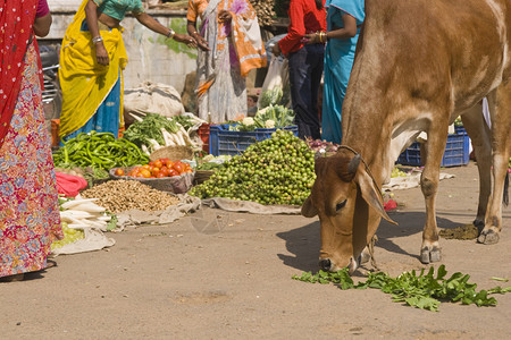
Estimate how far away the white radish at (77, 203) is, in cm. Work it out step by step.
Endpoints: (63, 208), (97, 198)
True span ≈ 32.2 cm
Apparent span = sqrt((97 - 63)^2 + (208 - 198)^2) = 35 px
Focal length ≈ 800 px
Distance from the camera = focal length * true span / apparent span = 800 * 32.2 / 35 = 736.0 cm
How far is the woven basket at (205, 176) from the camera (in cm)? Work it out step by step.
Endpoints: (194, 173), (213, 173)
True span ≈ 21.6 cm
Apparent span = 213 - 194 = 19 px
Distance from the camera = focal length * true span / apparent span = 800 * 21.6 / 19 = 909.5 cm
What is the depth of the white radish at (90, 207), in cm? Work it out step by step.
Endpoints: (76, 206), (105, 211)
True span ≈ 26.9 cm
Apparent span = sqrt((105 - 76)^2 + (211 - 206)^2) = 29 px
Distance from the camera = focal length * true span / apparent span = 800 * 26.9 / 29 = 742.1 cm
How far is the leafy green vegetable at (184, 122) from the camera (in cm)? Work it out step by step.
Endpoints: (176, 116), (191, 127)
True span ≈ 26.3 cm
Apparent span = sqrt((191 - 176)^2 + (127 - 116)^2) = 19 px
Distance from the camera = focal length * true span / apparent span = 800 * 26.3 / 19 = 1107.4 cm
